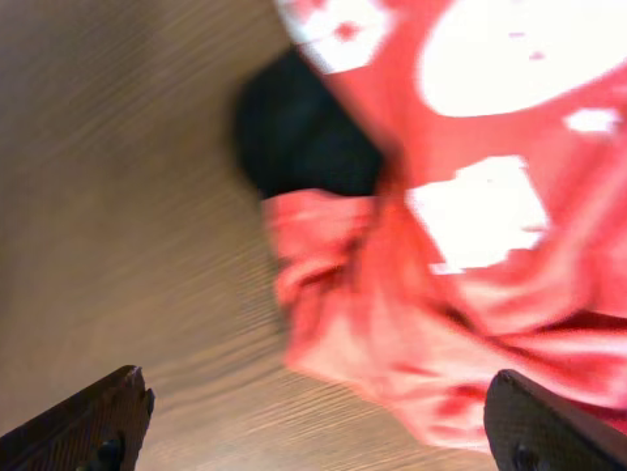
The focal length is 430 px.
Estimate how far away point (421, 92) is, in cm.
17.2
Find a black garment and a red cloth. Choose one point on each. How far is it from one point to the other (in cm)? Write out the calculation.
Black garment: pixel (303, 148), depth ≈ 21.5 cm
Red cloth: pixel (600, 312), depth ≈ 17.8 cm
Offset in the image plane ≈ 14.8 cm
Depth offset = 21.5 - 17.8 = 3.7 cm
Straight-line distance = √(offset in the image plane² + depth offset²) = √(14.8² + 3.7²) = 15.3 cm
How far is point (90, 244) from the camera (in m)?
0.262
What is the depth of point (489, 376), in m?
0.194
